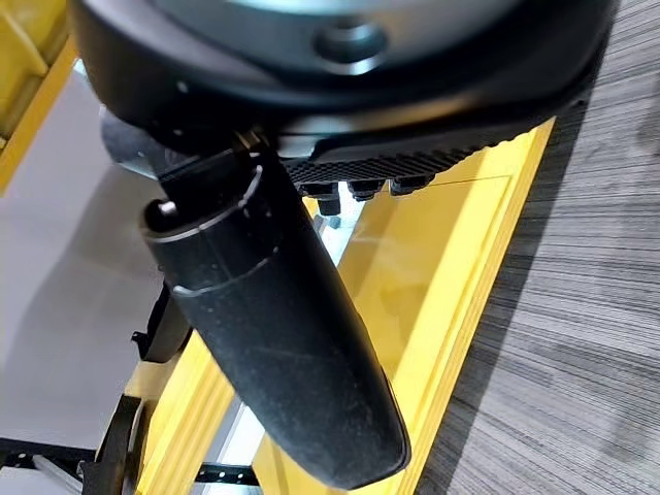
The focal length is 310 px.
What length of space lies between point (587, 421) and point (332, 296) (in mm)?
664

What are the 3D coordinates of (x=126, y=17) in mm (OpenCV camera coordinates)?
(-26, -31, 40)

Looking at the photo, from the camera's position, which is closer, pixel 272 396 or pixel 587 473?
pixel 272 396

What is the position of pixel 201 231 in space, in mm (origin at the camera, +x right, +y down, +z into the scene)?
(-23, -5, 56)

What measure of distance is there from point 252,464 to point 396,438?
972 millimetres

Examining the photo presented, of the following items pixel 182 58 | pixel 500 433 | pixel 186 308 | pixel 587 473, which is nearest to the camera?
pixel 182 58

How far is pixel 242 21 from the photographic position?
4.1 cm

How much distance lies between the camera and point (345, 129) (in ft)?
0.190

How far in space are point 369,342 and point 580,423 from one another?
0.645 meters

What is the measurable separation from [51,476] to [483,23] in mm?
995

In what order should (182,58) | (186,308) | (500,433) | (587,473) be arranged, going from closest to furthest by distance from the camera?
(182,58) → (186,308) → (587,473) → (500,433)

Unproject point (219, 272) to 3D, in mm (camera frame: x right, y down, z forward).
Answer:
(-22, 3, 61)

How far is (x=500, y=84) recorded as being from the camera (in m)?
0.052

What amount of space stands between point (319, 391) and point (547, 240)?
2.511 ft

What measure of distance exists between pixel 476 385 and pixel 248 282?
29.50 inches

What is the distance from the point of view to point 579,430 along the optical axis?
1.691ft

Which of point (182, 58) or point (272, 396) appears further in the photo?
point (272, 396)

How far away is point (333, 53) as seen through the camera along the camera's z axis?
0.046 m

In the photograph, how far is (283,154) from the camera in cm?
6.6

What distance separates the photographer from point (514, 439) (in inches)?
23.00

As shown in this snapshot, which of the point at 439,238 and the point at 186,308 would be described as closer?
the point at 186,308

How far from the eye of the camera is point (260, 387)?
0.074m

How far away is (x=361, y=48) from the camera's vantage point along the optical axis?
0.152 feet
